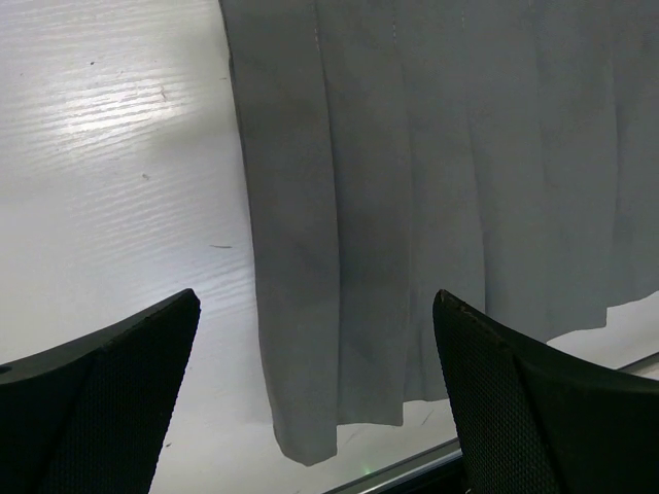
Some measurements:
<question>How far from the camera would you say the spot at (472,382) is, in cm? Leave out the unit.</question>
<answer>10.6</answer>
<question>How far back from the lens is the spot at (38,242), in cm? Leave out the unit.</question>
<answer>21.5</answer>
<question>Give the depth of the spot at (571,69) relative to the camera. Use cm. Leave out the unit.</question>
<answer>25.3</answer>
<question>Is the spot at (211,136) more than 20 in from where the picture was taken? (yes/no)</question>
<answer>No.</answer>
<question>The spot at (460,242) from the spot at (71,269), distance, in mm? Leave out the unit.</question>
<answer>244</answer>
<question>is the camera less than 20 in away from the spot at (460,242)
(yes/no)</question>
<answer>Yes.</answer>
